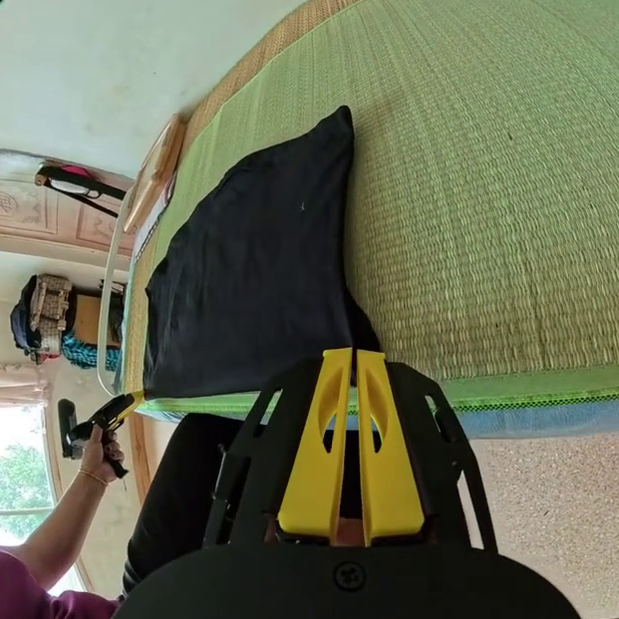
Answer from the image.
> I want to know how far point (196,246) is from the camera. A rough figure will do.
It's 56 centimetres away.
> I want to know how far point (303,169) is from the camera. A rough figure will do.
It's 35 centimetres away.
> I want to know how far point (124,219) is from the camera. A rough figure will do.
It's 116 centimetres away.
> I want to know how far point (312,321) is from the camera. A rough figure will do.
It's 27 centimetres away.
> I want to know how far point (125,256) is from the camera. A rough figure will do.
It's 217 centimetres away.
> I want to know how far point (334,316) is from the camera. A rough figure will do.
It's 25 centimetres away.
